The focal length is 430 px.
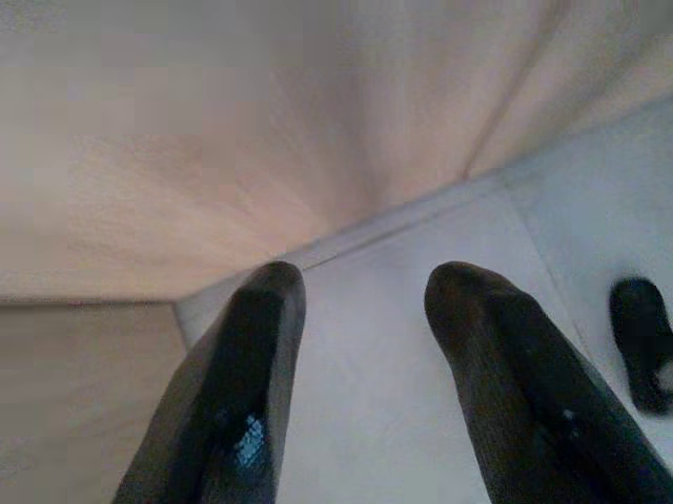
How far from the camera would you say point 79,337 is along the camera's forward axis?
1.354 ft

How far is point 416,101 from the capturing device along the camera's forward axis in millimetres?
251

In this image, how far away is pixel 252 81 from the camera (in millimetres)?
167

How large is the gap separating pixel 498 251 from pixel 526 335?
1.947ft

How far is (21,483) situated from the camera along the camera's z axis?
30.6 cm

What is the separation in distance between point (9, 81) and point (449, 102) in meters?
0.23

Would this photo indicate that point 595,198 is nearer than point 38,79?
No

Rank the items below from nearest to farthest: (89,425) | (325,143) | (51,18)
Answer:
(51,18) → (325,143) → (89,425)

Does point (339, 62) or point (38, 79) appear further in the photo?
point (339, 62)

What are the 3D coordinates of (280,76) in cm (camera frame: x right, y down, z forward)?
(-2.4, -7.0, 17.0)

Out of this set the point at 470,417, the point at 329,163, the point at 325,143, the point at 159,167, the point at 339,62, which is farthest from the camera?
the point at 329,163

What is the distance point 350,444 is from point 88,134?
58.3 cm

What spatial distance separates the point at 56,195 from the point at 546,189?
613 millimetres

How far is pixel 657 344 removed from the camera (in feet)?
1.86

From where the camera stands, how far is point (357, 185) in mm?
404

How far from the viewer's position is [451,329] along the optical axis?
0.291 feet

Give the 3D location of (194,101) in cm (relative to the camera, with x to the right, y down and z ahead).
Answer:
(-5.7, -5.8, 16.5)

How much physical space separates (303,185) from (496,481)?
10.86 inches

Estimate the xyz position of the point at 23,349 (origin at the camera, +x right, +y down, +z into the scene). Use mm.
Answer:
(-261, 82, 349)

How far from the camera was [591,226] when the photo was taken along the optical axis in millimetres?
611

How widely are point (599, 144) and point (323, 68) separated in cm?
59.1

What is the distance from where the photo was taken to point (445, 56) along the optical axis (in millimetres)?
209

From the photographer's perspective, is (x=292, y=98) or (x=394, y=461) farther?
(x=394, y=461)
